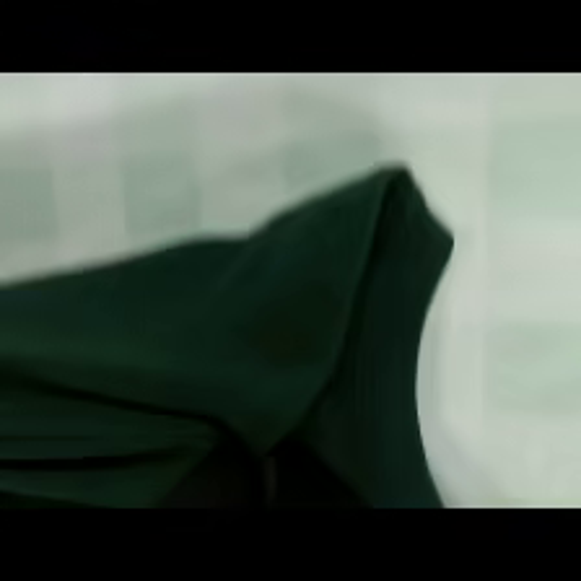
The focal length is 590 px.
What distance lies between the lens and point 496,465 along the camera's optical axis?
253 millimetres

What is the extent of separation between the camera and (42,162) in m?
0.300

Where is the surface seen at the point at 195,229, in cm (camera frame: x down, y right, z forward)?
(-4.4, -2.7, 28.0)

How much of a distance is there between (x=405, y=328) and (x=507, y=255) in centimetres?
4.9

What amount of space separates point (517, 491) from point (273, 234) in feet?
0.495

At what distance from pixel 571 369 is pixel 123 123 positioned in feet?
0.739

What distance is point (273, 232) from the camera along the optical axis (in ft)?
0.856

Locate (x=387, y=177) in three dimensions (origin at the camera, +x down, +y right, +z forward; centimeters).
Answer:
(-6.0, 5.6, 24.4)

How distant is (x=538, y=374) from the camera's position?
242mm

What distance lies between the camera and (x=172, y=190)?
0.921 ft

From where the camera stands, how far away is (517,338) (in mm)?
242

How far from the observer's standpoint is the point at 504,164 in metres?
0.233

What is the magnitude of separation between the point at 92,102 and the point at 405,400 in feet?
0.666

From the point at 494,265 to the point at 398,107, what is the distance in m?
0.075

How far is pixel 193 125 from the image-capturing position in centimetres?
27.2

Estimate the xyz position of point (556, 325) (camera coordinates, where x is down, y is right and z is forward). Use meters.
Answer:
(0.001, 0.120, 0.236)

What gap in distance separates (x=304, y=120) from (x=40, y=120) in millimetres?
136

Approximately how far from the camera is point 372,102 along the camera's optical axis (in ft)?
0.805
